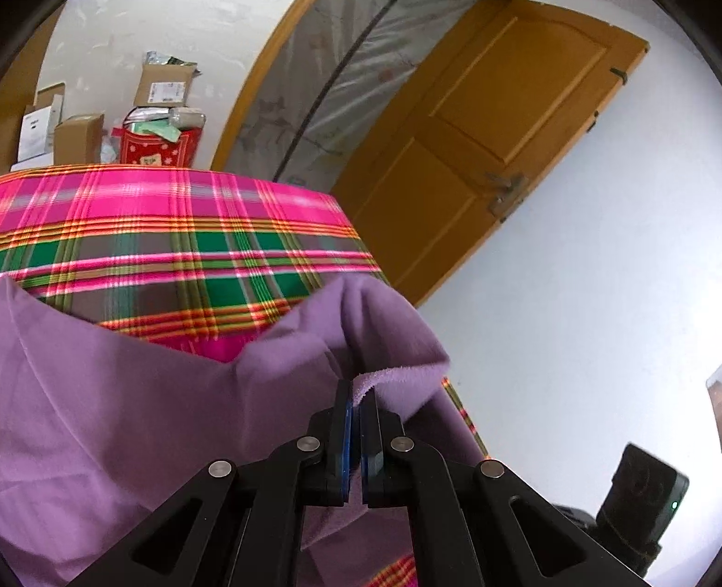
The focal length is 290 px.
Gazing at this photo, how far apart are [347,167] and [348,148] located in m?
0.13

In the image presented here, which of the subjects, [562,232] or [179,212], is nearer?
[179,212]

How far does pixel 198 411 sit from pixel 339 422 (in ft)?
0.39

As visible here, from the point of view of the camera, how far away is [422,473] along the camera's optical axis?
0.06 metres

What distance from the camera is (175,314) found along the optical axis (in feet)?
0.69

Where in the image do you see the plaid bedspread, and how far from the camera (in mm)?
(176, 235), 267 mm

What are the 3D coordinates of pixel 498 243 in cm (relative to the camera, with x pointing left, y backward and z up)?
(-60.2, -114.1, 22.9)

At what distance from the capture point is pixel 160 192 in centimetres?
28.8

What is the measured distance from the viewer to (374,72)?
1.23 metres

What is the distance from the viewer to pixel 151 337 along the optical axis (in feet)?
0.60

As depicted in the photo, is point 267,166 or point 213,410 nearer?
point 213,410

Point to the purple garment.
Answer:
[129, 411]

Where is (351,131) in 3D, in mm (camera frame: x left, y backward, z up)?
(52, -1520, 971)

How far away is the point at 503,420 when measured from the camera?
1074mm

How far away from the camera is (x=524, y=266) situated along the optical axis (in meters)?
1.05

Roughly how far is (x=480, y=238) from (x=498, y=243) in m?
0.27

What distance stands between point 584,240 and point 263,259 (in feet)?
3.72

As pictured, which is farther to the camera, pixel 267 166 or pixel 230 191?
pixel 267 166

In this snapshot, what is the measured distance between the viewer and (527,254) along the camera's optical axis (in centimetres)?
104.1
